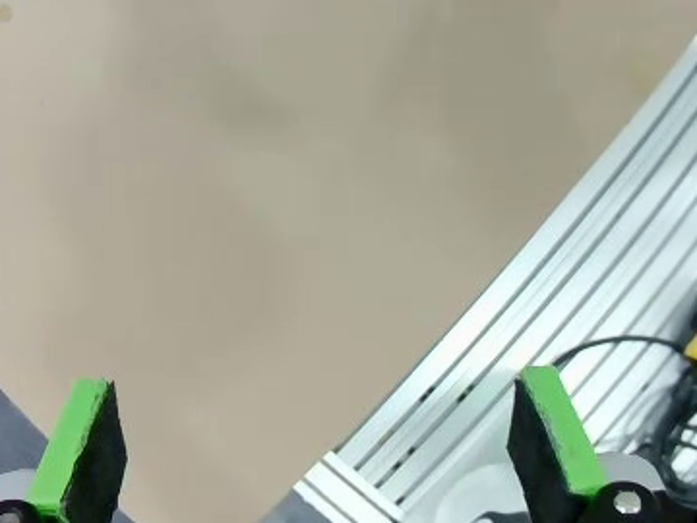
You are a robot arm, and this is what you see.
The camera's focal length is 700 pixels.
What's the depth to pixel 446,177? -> Roughly 0.578 metres
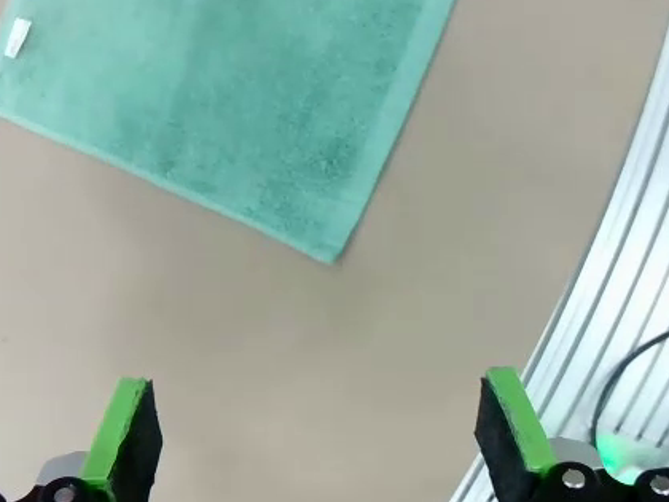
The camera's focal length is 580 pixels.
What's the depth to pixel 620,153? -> Roughly 0.357 metres
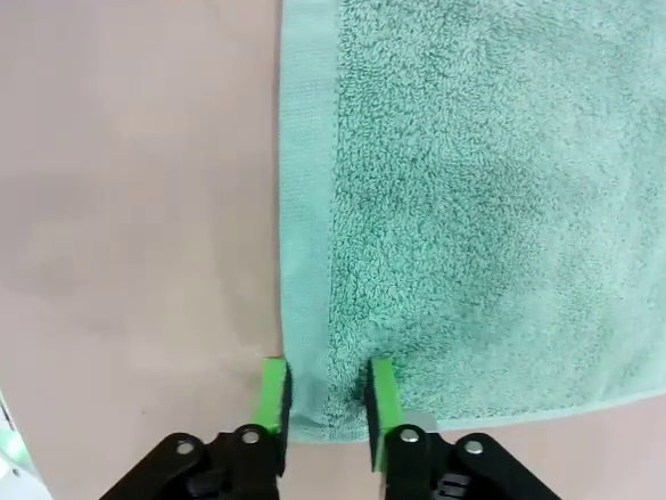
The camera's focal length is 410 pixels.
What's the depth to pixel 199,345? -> Roughly 0.146 metres
